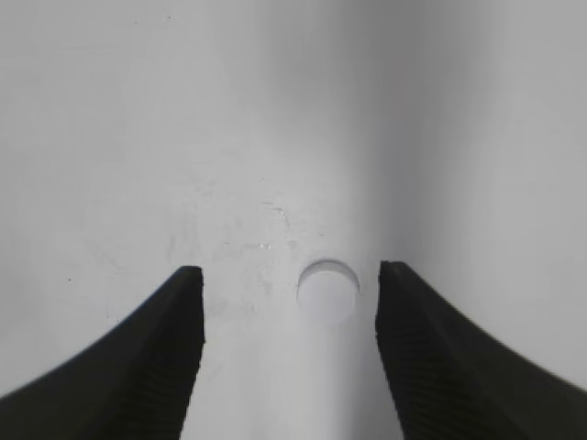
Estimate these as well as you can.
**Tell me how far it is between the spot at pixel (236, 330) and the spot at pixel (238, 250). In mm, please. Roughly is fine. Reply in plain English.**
The distance from the spot at pixel (236, 330) to the spot at pixel (238, 250) is 57 millimetres.

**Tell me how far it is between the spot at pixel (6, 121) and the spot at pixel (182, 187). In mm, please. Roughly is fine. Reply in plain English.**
The distance from the spot at pixel (6, 121) to the spot at pixel (182, 187) is 115 millimetres.

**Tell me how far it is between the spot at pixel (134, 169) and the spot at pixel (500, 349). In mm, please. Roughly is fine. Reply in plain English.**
The distance from the spot at pixel (134, 169) to the spot at pixel (500, 349) is 247 millimetres.

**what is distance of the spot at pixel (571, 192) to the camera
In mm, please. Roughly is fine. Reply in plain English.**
The camera sees the spot at pixel (571, 192) at a depth of 259 millimetres.

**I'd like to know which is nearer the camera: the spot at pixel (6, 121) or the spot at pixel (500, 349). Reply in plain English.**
Of the two, the spot at pixel (6, 121) and the spot at pixel (500, 349), the one nearest the camera is the spot at pixel (500, 349).

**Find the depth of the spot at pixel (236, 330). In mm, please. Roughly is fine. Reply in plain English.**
The spot at pixel (236, 330) appears at a camera distance of 302 millimetres.

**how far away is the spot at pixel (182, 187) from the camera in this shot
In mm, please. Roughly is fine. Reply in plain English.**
From the lens, the spot at pixel (182, 187) is about 281 millimetres away.

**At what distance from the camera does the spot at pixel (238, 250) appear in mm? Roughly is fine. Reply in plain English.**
The camera sees the spot at pixel (238, 250) at a depth of 288 millimetres.

